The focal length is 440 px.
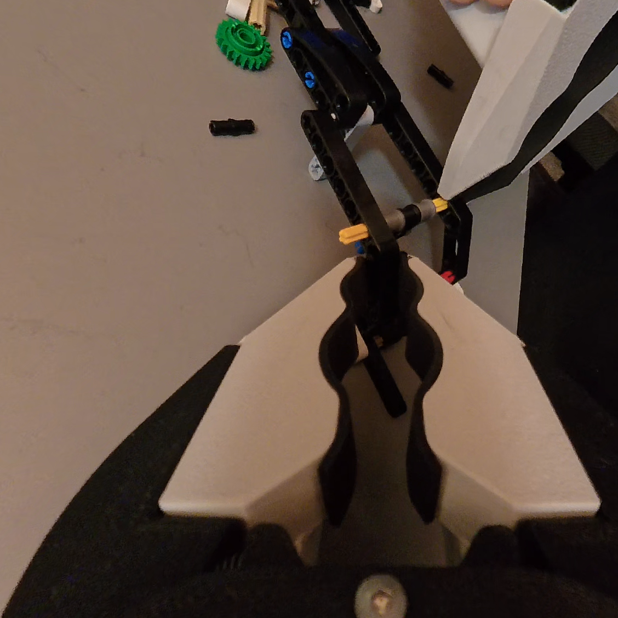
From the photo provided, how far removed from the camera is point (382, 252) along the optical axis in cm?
13.5

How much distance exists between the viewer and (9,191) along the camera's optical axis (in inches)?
5.55

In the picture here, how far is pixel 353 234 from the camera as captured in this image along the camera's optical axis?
0.136 meters

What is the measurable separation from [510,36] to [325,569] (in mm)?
127

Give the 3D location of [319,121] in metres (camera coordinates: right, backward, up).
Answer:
(0.006, -0.149, 0.064)

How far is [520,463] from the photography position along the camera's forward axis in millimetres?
65

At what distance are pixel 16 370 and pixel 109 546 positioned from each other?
7.8 centimetres

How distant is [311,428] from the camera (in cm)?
7.8

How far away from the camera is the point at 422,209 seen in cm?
14.5

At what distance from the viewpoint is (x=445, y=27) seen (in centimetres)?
26.1

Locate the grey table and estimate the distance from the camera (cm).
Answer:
(33, 232), 14.0 cm

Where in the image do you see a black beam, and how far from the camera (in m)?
(363, 209), 0.139 m

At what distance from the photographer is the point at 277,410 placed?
8.2 cm

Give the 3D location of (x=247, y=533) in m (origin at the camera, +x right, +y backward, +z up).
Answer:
(-0.007, -0.066, -0.031)
